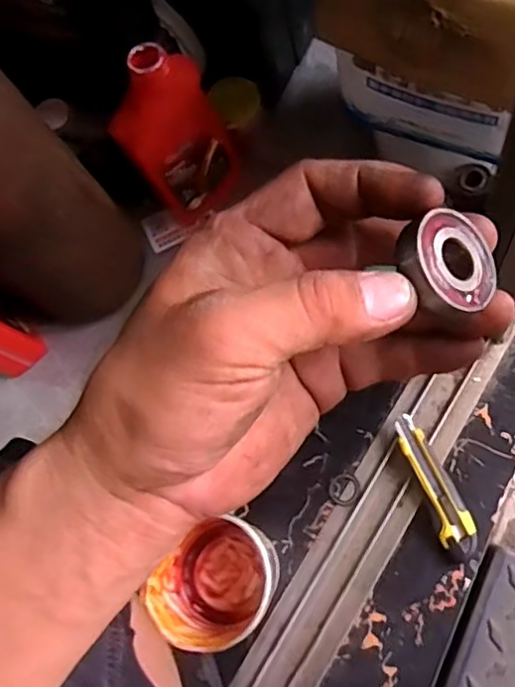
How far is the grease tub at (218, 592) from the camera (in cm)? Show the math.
Edges: (267, 536), (166, 641)
Physical size across the line of sight ≈ 14.3 cm
Size in pixels = √((267 - 166)² + (641 - 536)²) = 146 px
Focal length ≈ 620 px
Distance from the camera = focal length × physical size / size in pixels = 620 × 14.3 / 146 = 60.7 cm
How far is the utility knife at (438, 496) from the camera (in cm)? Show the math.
Edges: (406, 414), (468, 559)
Physical size across the line of sight ≈ 16.7 cm
Size in pixels = √((468 - 406)² + (559 - 414)²) = 158 px
Distance from the camera = focal length × physical size / size in pixels = 620 × 16.7 / 158 = 65.5 cm
